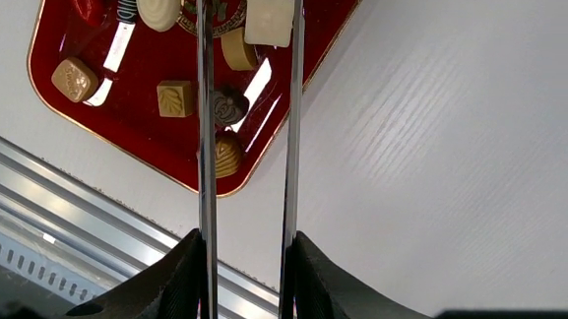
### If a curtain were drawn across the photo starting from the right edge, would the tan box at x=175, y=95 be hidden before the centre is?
no

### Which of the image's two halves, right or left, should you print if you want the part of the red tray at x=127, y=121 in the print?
left

